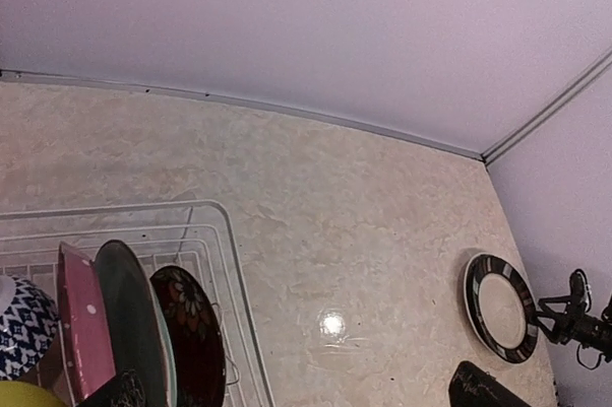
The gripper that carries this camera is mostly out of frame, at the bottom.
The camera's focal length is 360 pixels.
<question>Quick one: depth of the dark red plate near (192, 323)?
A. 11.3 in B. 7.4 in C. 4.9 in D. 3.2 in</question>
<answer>A</answer>
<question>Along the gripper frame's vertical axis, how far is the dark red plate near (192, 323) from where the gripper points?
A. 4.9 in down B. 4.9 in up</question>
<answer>A</answer>
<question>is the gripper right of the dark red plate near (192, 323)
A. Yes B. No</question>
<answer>A</answer>
